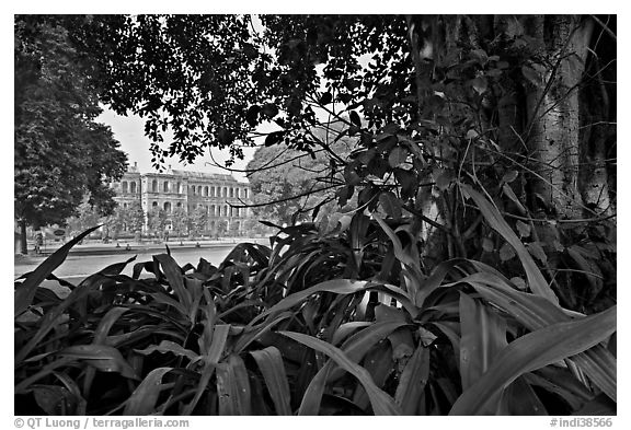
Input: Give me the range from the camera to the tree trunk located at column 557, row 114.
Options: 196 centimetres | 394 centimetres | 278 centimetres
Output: 394 centimetres
